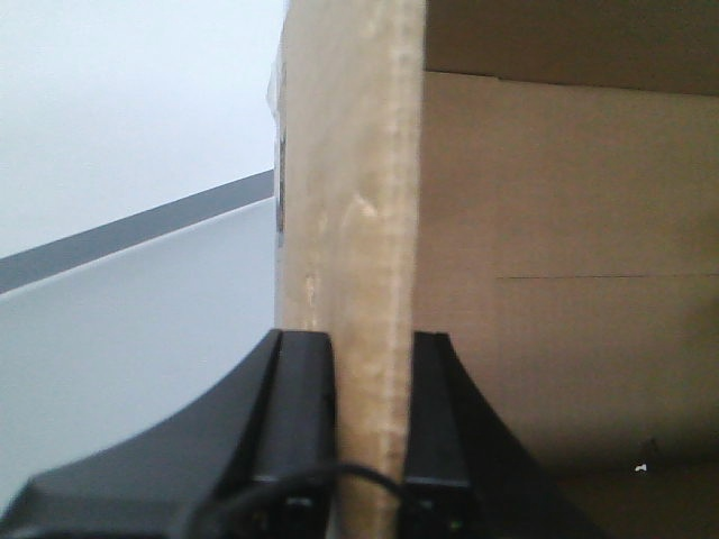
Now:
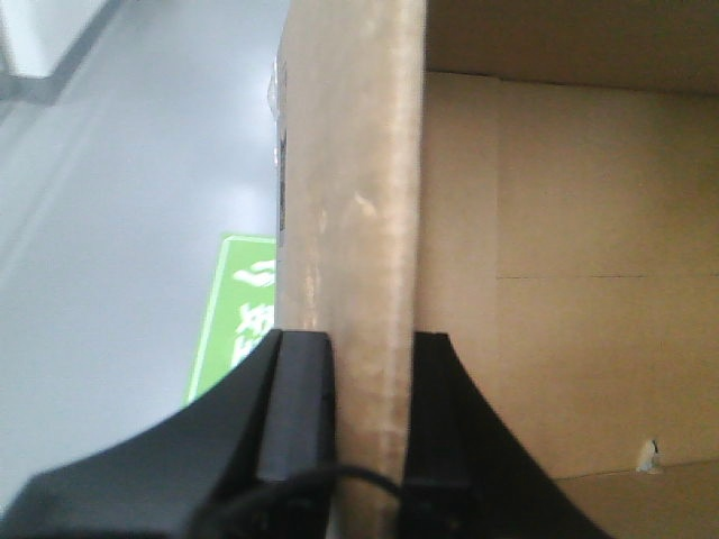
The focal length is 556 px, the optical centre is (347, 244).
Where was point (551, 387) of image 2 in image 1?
[546, 386]
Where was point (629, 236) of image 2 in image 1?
[625, 236]
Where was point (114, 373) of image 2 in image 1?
[113, 372]
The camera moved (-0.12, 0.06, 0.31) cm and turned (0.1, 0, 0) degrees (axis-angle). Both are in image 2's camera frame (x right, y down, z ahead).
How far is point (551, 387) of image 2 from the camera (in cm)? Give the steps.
Same point in image 1: (546, 386)
Lens distortion: small
Corrected for the turn = (546, 386) rotated by (-0.1, 0, 0) degrees = (546, 387)
Shift in x = 546 − 551 = -5 px, too small to triangulate
Estimated depth ≈ 35.7 cm
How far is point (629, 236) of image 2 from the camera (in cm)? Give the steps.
Same point in image 1: (625, 236)
Lens distortion: small
Corrected for the turn = (625, 236) rotated by (-0.1, 0, 0) degrees = (625, 237)
Shift in x = 625 − 629 = -4 px, too small to triangulate
Estimated depth ≈ 36.8 cm
